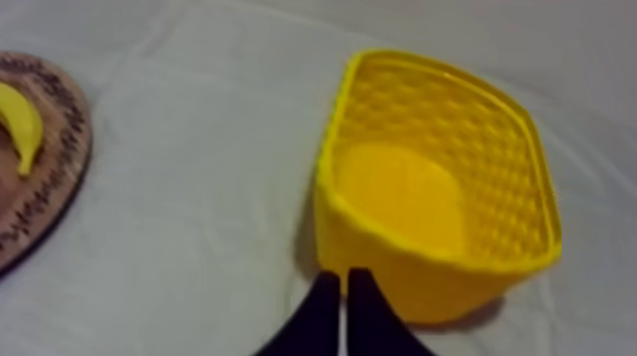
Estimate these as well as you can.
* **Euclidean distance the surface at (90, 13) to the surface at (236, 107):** 10 inches
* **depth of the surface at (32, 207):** 12 inches
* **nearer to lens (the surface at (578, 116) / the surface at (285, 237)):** the surface at (285, 237)
